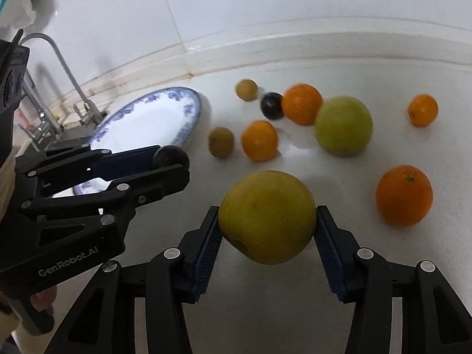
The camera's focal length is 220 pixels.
How far apart, point to point, are the dark plum at (168, 156) and the large yellow fruit at (267, 216), in inches? Answer: That's roughly 3.5 in.
Could a parallel gripper set to 4 in close around the large yellow fruit at (267, 216)? (Y/N) Answer: Y
what's the real distance the green fruit at (343, 125) to the orange at (301, 103)
I need it in inches. Answer: Straight line: 2.1 in.
distance camera the orange
I need it in inches. Answer: It's roughly 7.8 in from the lens.
Could you check which is nearer to the camera, the large yellow fruit at (267, 216) or the green fruit at (343, 125)? Answer: The large yellow fruit is the nearer one.
Which is the more distant of the plate and the dark plum? Answer: That's the plate.
